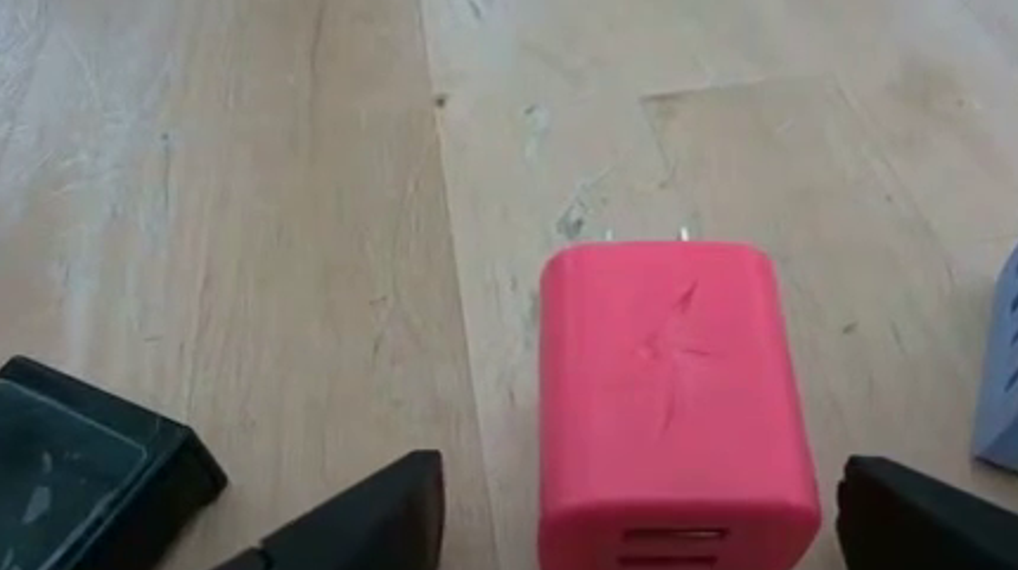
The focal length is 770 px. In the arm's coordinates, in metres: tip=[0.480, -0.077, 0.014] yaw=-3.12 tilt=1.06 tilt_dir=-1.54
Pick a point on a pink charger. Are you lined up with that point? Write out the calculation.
Pink charger: at (671, 419)
Spot straight below the gripper: (636, 480)
Offset right in the image ≈ 0.002 m
Offset up in the image ≈ -0.008 m (measured parallel to the ground, though from here the point appears above the landing spot)
Image right, in the arm's axes = (cos(yaw), sin(yaw)) = (cos(-3.12), sin(-3.12)) = (-1.000, -0.022)
Image up, in the arm's axes = (-sin(yaw), cos(yaw)) = (0.022, -1.000)
Move = offset right × image right + offset up × image up = 0.002 × (-1.000, -0.022) + (-0.008) × (0.022, -1.000) = (-0.002, 0.008) m
New position = tip + move = (0.480, -0.077) + (-0.002, 0.008) = (0.478, -0.069) m
Length of the move = √((-0.002)² + 0.008²) = 0.008 m
Lined up (within 0.02 m)? 0.008 < 0.02, so yes
